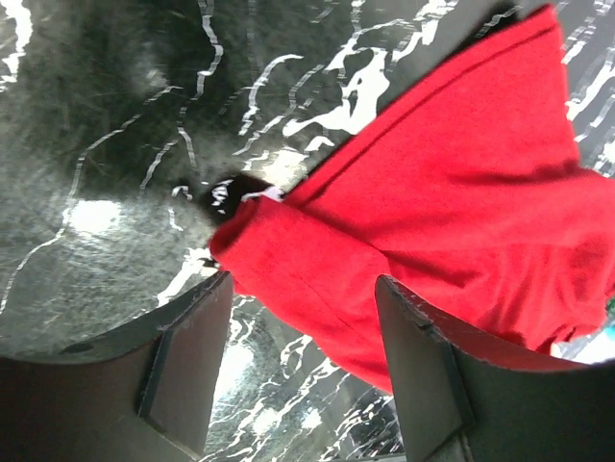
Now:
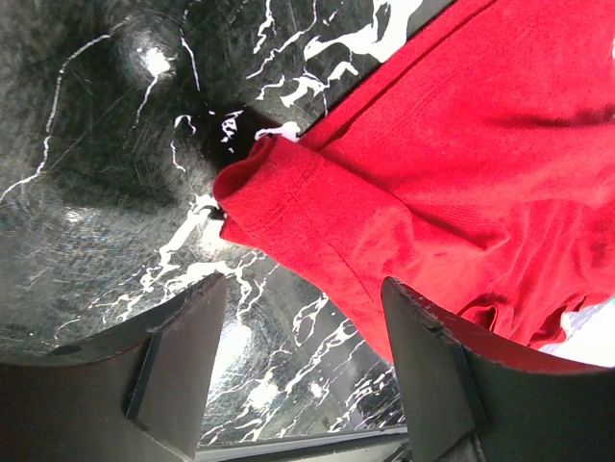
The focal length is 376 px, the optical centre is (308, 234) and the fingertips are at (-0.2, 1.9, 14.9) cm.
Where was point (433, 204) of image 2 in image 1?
[408, 250]
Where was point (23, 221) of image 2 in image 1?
[42, 276]
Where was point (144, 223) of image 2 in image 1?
[146, 274]
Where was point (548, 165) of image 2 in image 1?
[515, 214]
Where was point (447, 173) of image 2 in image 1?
[419, 223]
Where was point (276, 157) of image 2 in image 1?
[261, 215]
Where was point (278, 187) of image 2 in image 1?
[265, 239]
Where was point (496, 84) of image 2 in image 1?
[459, 147]
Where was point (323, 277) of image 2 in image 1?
[308, 316]
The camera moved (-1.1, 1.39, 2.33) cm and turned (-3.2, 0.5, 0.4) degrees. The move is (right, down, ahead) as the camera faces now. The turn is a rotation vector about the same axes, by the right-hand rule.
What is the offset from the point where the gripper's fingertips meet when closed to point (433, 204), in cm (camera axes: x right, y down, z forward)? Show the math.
Same point in image 1: (408, 250)
Lens distortion: small
Without the rotation = (408, 250) rotated by (3.2, -0.5, -0.4) degrees = (404, 228)
Disparity in x = 404 − 433 = -29 px
Pixels from centre = 404 − 308 = 96 px
Depth = (focal length × move right − pixels from centre × move ahead) ÷ disparity = (376 × (-1.1) − 96 × 2.33) ÷ (-29) = (-413.6 − 223.68) ÷ (-29) = -637.28 ÷ (-29) = 22.0 cm
Right of the camera = (x − centre x) × depth ÷ focal length = (433 − 308) × 22.0 ÷ 376 = 7.3 cm
Down from the camera = (y − centre y) × depth ÷ focal length = (204 − 234) × 22.0 ÷ 376 = -1.8 cm
Offset = (right, down, depth) − fingertips = (7.3, -1.8, 22.0) − (-0.2, 1.9, 14.9) = (7.5, -3.7, 7.1) cm
If I closed now, would that point be between the fingertips? no
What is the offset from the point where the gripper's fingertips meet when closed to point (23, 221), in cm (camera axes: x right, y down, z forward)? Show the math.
Same point in image 1: (42, 276)
Lens distortion: small
Without the rotation = (42, 276) rotated by (3.2, -0.5, -0.4) degrees = (39, 257)
Disparity in y = 257 − 221 = 36 px
Pixels from centre = 257 − 234 = 23 px
Depth = (focal length × move down − pixels from centre × move ahead) ÷ disparity = (376 × 1.39 − 23 × 2.33) ÷ 36 = (522.64 − 53.59) ÷ 36 = 469.05 ÷ 36 = 13.0 cm
Right of the camera ≈ -10.0 cm
Down from the camera ≈ -0.4 cm
Offset = (right, down, depth) − fingertips = (-10.0, -0.4, 13.0) − (-0.2, 1.9, 14.9) = (-9.8, -2.3, -1.9) cm
If I closed now, would that point be between the fingertips? no
